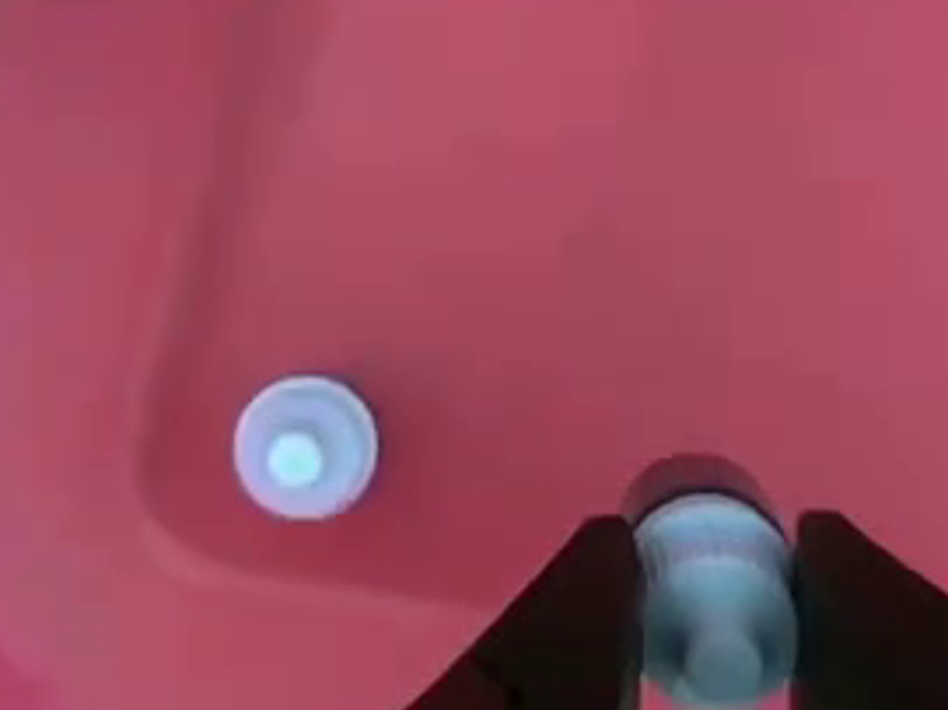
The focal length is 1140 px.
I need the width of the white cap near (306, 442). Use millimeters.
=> 20 mm.
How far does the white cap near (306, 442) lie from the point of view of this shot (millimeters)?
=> 162 mm.
